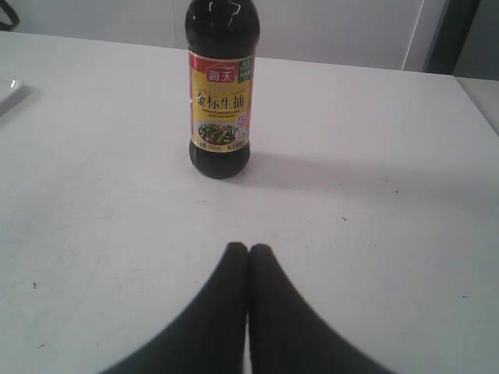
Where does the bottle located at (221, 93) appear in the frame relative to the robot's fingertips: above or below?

In the frame, the bottle located at (221, 93) is above the robot's fingertips.

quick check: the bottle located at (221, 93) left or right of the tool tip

Left, that's it.

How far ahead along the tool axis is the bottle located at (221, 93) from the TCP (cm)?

Around 24.1 centimetres to go.

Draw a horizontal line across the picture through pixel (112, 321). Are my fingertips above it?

Yes.

